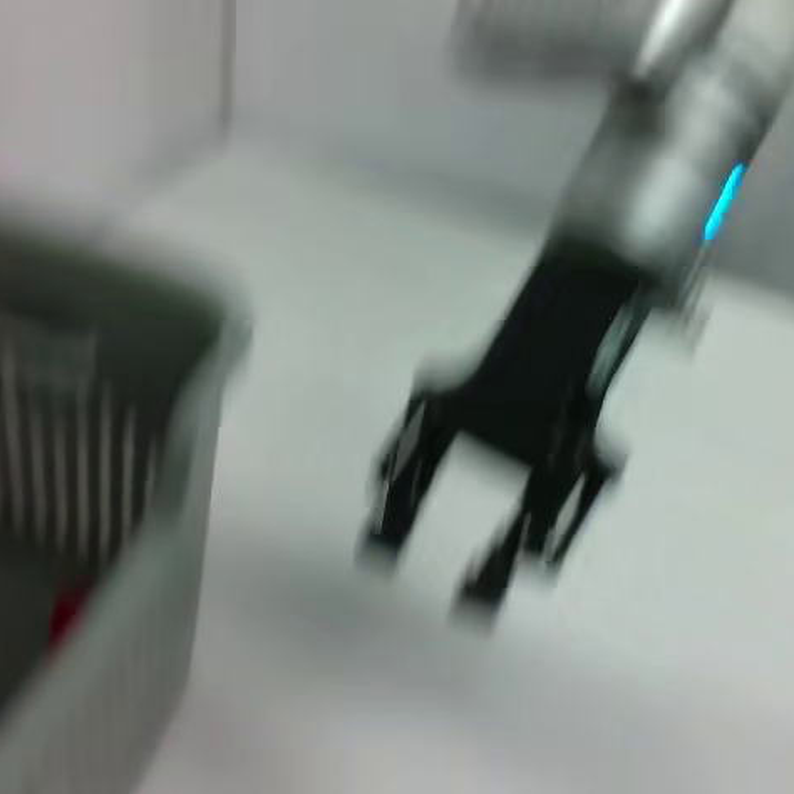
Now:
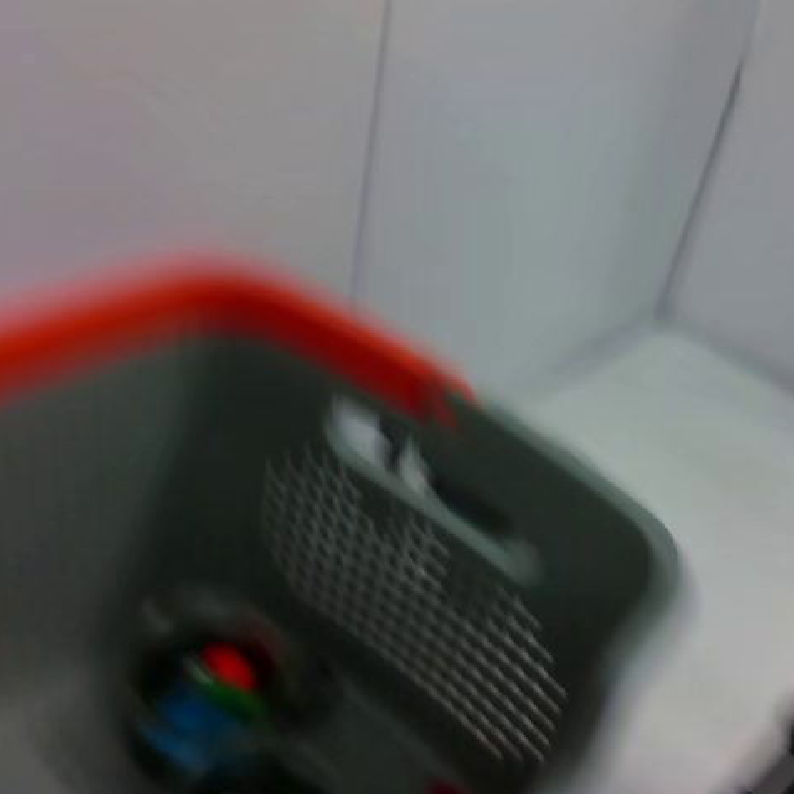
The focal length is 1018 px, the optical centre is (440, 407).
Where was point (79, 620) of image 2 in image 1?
out of view
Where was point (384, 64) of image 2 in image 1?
out of view
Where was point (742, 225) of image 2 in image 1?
[292, 62]
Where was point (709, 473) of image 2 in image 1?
[318, 317]
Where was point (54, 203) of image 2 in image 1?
out of view
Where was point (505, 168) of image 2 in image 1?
[2, 25]
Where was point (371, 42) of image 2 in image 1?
out of view
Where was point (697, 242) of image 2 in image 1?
[253, 88]
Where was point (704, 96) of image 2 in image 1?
out of view
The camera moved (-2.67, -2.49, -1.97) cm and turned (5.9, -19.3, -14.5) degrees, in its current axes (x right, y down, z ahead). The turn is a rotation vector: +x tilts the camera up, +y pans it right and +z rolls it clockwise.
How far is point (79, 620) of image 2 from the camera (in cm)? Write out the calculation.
Match in image 1: out of view, so can't triangulate
Depth by eye ~ 50.5 cm
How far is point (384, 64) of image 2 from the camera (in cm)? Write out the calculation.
Match in image 1: out of view, so can't triangulate
Depth by eye ~ 49.8 cm
